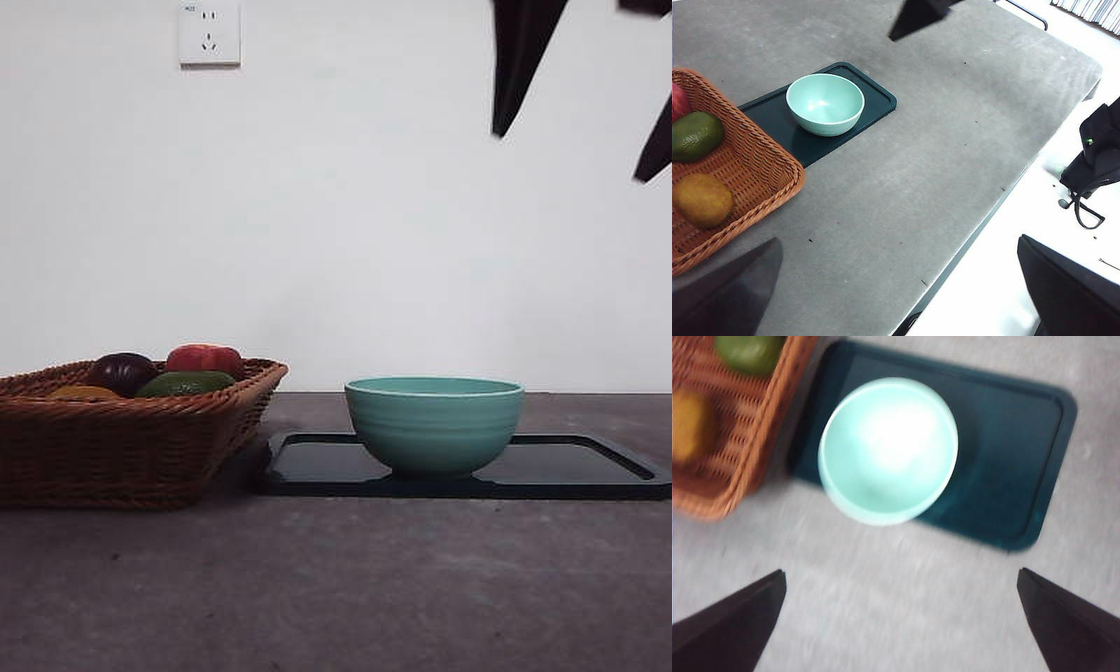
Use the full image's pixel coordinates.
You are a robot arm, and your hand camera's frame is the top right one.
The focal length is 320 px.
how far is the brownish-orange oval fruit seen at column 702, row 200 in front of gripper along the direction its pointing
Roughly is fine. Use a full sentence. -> Counting only the direction the gripper points, the brownish-orange oval fruit seen at column 702, row 200 is ahead of the jaw tips by 23 centimeters.
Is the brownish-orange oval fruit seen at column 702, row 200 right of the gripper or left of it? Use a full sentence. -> Aligning the TCP with the brownish-orange oval fruit seen at column 702, row 200 requires a shift to the left.
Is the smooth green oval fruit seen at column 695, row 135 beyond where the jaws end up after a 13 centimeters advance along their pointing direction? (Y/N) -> Y.
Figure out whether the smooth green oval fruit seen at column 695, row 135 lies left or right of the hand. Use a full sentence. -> With the gripper as reference, the smooth green oval fruit seen at column 695, row 135 sits to the left.
